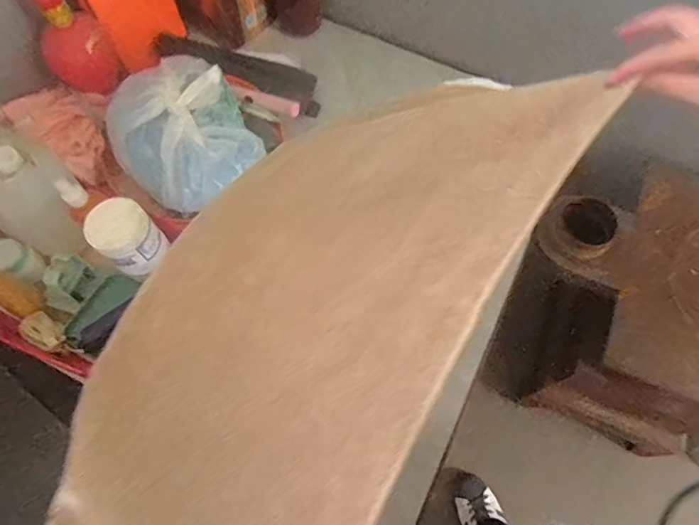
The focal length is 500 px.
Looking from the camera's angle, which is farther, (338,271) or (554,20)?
(554,20)

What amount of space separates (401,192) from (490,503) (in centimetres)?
92.4

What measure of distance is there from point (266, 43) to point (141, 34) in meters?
0.229

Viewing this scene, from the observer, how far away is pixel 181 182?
74.2 centimetres

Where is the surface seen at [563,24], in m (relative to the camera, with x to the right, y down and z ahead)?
(0.350, -0.389, 0.825)

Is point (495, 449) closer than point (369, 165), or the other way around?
point (369, 165)

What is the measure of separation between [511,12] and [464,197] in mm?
561

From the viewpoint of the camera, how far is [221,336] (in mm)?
449

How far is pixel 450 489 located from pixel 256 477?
2.835 ft

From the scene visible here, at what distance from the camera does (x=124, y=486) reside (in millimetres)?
419

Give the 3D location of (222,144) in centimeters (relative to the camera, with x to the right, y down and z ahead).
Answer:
(-18.7, -17.5, 74.4)

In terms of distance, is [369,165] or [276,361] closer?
[276,361]

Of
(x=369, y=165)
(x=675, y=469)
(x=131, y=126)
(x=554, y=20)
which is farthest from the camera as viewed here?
(x=675, y=469)

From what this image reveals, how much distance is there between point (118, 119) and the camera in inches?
29.86

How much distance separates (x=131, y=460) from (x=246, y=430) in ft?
0.338

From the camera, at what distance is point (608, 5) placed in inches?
29.75

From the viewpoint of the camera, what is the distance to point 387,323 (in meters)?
0.422

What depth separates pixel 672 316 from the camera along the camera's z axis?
78.1cm

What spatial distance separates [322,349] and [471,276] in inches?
5.44

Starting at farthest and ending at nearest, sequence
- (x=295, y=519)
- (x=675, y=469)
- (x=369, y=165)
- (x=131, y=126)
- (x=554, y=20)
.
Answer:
(x=675, y=469)
(x=554, y=20)
(x=131, y=126)
(x=369, y=165)
(x=295, y=519)

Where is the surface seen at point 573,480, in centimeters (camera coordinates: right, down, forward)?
(54.7, 53.1, 123.1)

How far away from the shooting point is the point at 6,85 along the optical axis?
761mm

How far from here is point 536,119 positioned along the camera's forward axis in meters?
0.466
